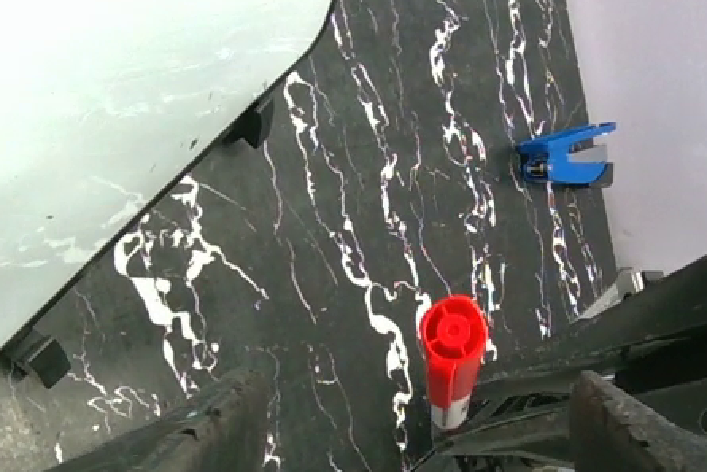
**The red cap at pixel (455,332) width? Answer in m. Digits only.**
0.011

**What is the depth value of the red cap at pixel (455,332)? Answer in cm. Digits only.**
12.7

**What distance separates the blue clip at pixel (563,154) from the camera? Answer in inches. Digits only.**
24.2

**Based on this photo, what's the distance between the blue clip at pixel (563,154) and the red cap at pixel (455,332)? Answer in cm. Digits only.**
52.1

